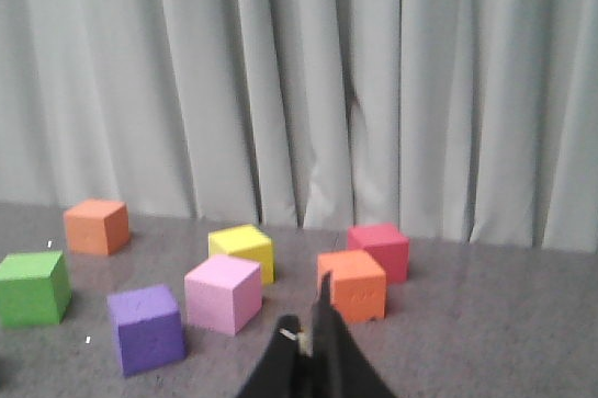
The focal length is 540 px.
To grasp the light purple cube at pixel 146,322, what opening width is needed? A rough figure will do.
I'd estimate 61 mm.
